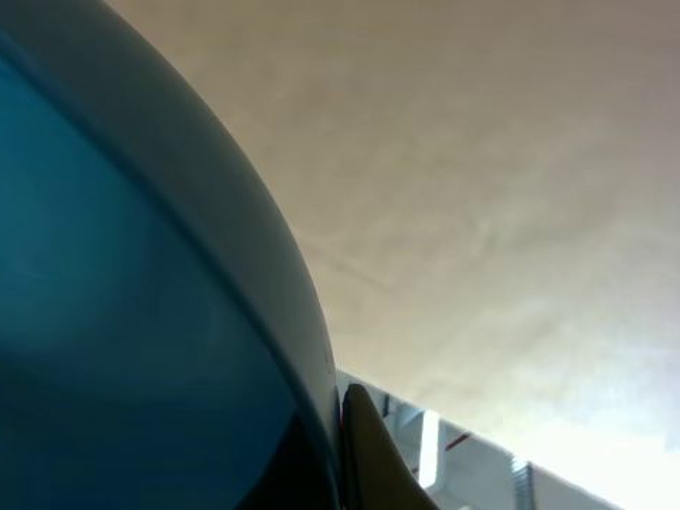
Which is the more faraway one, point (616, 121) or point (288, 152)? point (288, 152)
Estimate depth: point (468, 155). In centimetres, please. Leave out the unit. 26.9
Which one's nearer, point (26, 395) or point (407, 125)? point (26, 395)
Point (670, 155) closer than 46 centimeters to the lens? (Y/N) Y
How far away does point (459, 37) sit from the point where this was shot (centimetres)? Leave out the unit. 23.3
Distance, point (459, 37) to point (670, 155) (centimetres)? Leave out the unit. 12.6
